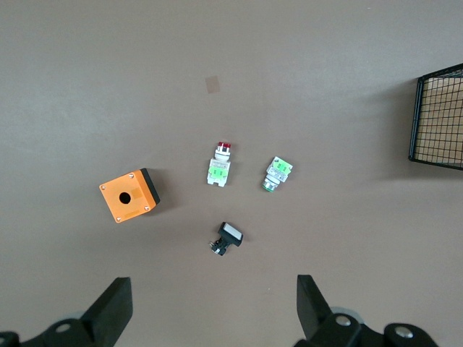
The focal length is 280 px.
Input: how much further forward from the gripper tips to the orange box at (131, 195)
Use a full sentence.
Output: For the fingertips to be even with the orange box, the arm must advance 34 cm.
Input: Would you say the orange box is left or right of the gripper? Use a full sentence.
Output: For alignment with the orange box, the direction of travel is left.
